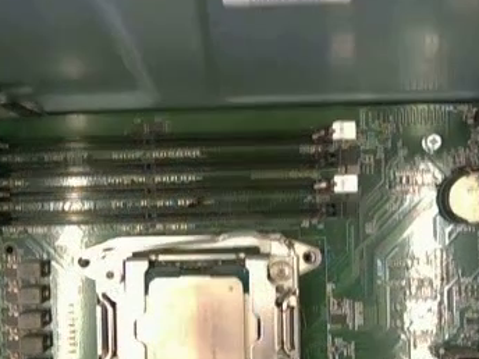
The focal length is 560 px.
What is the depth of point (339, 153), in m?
0.215
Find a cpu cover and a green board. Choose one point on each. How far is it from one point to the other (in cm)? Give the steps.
Cpu cover: at (283, 327), depth ≈ 22.4 cm
Green board: at (421, 283), depth ≈ 22.8 cm
Difference across the image ≈ 6.0 cm
Depth difference = 22.8 - 22.4 = 0.4 cm
Distance = sqrt(difference across the image^2 + depth difference^2) = sqrt(6.0^2 + 0.4^2) = 6.0 cm
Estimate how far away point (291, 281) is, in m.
0.225
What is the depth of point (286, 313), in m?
0.223
